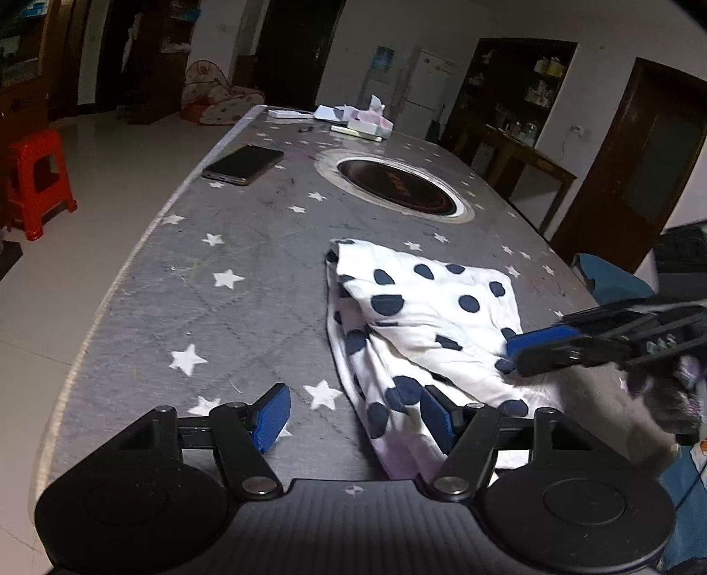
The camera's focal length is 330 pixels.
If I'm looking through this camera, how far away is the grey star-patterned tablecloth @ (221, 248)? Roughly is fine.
30 centimetres.

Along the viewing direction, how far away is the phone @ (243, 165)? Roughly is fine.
44 centimetres.

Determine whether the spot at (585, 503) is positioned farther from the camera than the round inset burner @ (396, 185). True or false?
False.

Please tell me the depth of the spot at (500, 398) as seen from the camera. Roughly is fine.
20 centimetres.

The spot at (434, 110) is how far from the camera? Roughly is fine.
396 centimetres.

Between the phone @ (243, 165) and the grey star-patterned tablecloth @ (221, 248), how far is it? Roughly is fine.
22 centimetres.

